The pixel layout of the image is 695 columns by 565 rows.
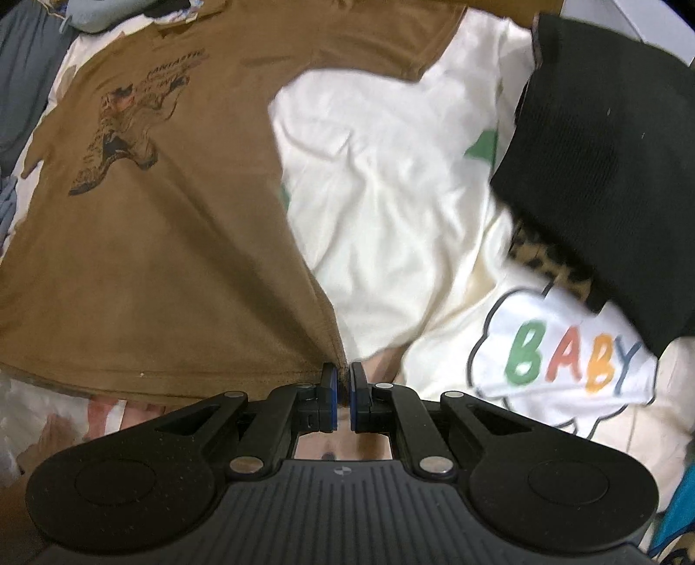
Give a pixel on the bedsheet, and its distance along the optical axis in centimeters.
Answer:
(391, 196), 25.2 centimeters

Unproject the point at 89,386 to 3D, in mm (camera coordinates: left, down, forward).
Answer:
(213, 79, 196)

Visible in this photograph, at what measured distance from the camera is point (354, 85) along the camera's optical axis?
0.29 m

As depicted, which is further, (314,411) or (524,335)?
(524,335)

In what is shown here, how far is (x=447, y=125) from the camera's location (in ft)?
0.86

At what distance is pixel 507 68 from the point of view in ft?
0.86

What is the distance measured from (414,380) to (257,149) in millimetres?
243

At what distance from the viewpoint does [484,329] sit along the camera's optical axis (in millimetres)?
217

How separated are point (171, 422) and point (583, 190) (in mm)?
253

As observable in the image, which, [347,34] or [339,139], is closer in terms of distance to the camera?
[339,139]

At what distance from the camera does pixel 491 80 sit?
10.27 inches

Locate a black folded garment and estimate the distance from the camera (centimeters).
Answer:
(608, 174), 15.6 centimeters

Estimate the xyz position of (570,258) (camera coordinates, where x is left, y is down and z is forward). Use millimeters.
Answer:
(-164, -24, 194)

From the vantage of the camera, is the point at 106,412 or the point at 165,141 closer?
the point at 106,412

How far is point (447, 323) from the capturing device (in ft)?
0.69

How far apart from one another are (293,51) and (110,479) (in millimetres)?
430

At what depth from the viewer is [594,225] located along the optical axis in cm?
17.0

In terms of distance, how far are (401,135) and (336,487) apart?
28.5 centimetres

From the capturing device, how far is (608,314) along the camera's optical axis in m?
0.20
